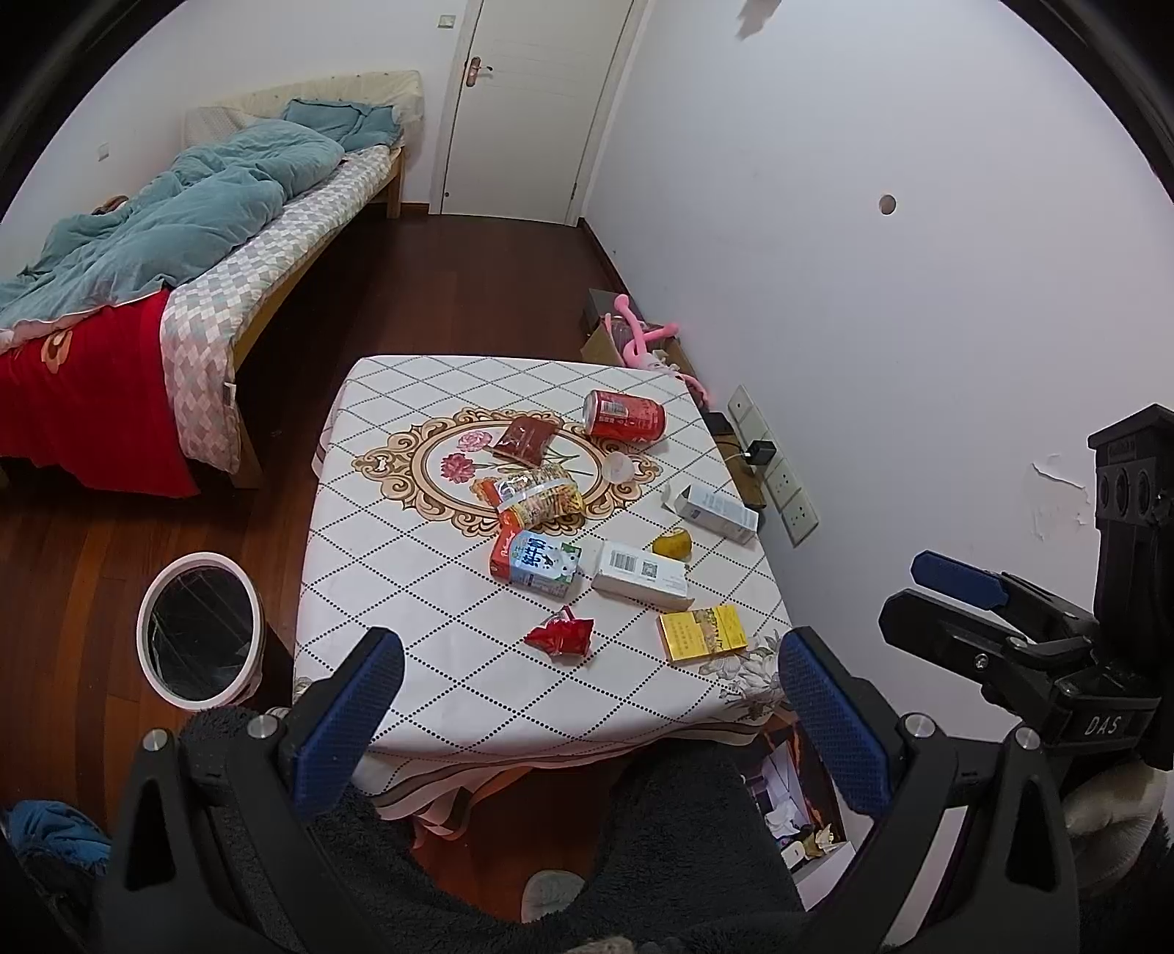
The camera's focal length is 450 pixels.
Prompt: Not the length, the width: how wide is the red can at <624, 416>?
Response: 6.8cm

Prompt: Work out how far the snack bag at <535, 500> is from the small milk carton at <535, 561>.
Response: 8.2cm

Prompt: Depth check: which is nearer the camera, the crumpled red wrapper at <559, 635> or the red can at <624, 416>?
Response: the crumpled red wrapper

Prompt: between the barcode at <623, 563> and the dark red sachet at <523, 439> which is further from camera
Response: the dark red sachet

